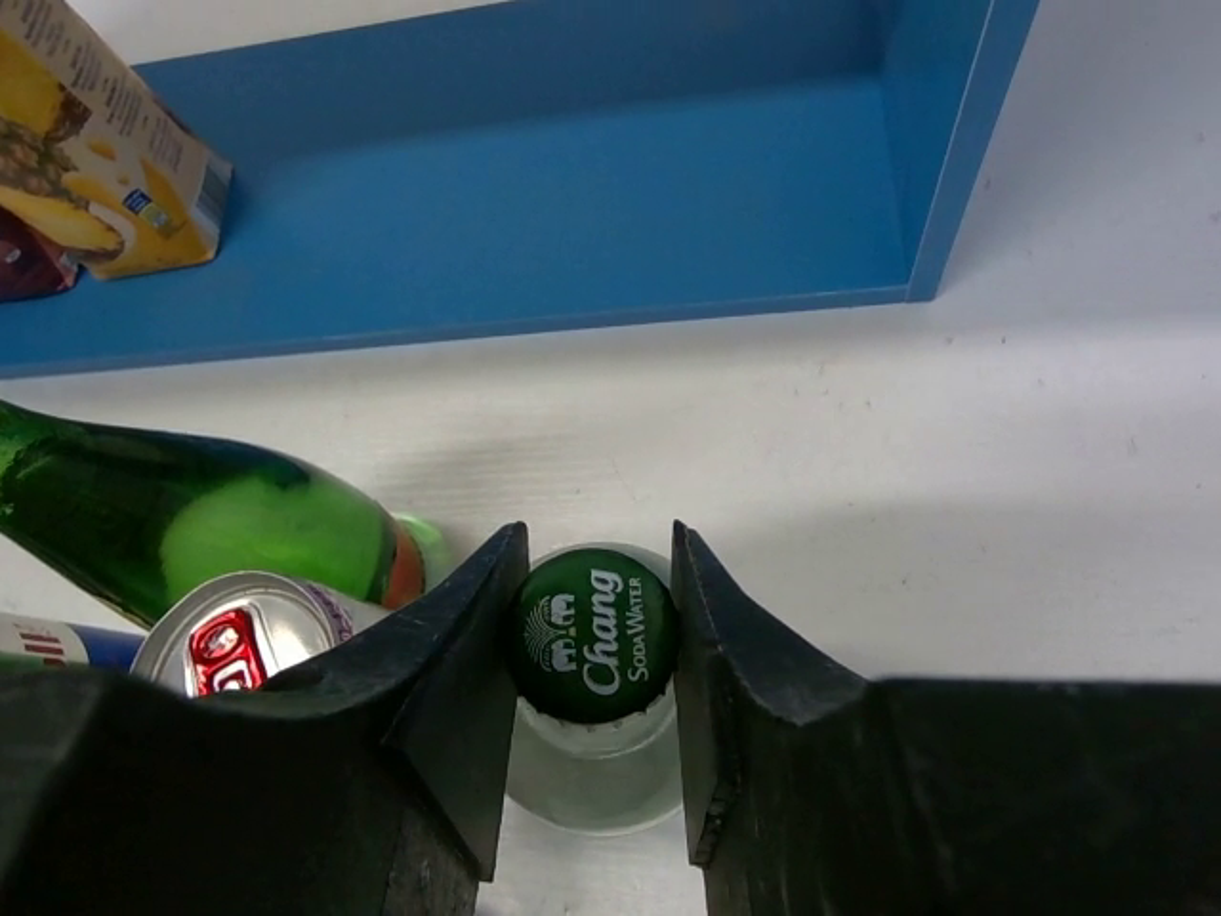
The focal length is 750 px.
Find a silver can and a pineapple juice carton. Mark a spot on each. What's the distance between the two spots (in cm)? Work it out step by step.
Silver can: at (243, 628), depth ≈ 16.4 cm
Pineapple juice carton: at (103, 172), depth ≈ 31.4 cm
Offset in the image plane ≈ 20.9 cm
Depth offset = 31.4 - 16.4 = 15.0 cm
Total distance = √(offset in the image plane² + depth offset²) = √(20.9² + 15.0²) = 25.7 cm
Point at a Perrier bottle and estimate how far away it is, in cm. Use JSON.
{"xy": [142, 514], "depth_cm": 18.1}
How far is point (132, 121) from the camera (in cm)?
32.0
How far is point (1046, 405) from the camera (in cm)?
28.0
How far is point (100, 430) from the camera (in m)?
0.180
